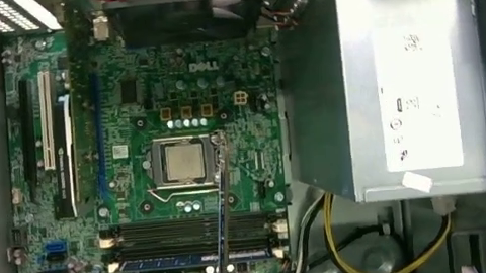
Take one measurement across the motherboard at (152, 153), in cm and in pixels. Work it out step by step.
Real size ≈ 24.4 cm
Opposite edges: (10, 159), (283, 149)
Size in the image = √((283 − 10)² + (159 − 149)²) = 273 px
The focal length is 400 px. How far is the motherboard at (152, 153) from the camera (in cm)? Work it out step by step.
Distance from the camera = focal length × real size / size in the image = 400 × 24.4 / 273 = 35.8 cm
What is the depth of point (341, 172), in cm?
23.7
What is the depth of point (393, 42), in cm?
22.1
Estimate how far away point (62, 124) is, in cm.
29.0
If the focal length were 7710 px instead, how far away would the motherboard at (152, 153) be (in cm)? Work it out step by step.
Distance from the camera = focal length × real size / size in the image = 7710 × 24.4 / 273 = 689.1 cm
